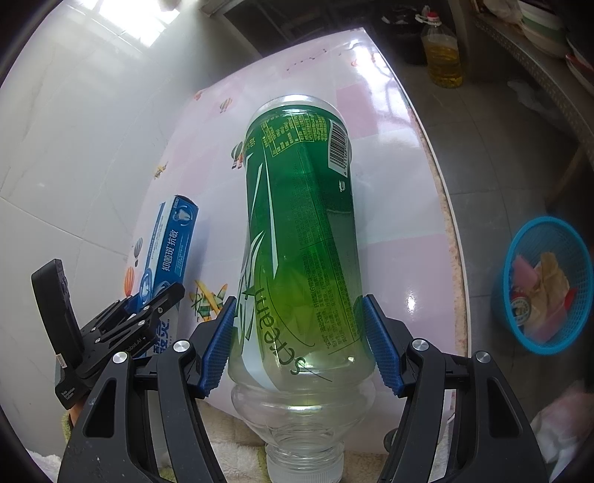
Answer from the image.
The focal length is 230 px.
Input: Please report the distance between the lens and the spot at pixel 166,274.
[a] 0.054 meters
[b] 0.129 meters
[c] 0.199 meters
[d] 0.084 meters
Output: [c] 0.199 meters
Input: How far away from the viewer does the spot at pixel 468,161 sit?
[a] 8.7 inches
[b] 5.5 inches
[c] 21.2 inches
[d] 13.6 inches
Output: [c] 21.2 inches
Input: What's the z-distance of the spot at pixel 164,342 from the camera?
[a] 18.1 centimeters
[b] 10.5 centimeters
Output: [a] 18.1 centimeters
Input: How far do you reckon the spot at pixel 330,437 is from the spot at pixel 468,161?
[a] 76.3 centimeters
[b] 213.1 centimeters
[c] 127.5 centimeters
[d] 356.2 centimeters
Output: [a] 76.3 centimeters
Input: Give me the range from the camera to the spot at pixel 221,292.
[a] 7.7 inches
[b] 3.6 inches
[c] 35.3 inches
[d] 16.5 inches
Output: [a] 7.7 inches
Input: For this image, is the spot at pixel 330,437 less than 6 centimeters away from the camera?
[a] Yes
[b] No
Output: [b] No
